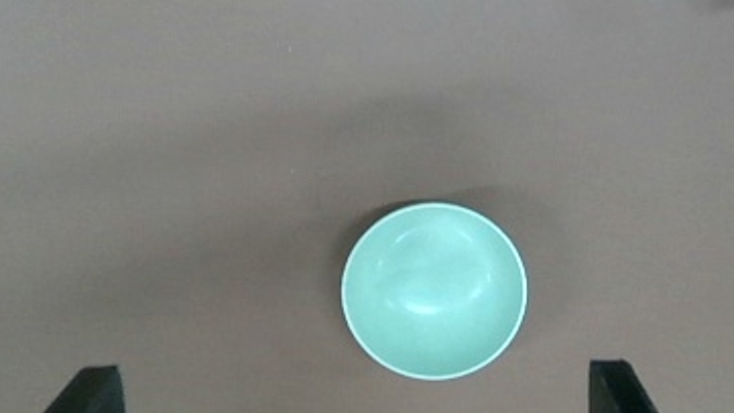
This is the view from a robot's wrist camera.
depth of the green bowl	62 centimeters
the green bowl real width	14 centimeters
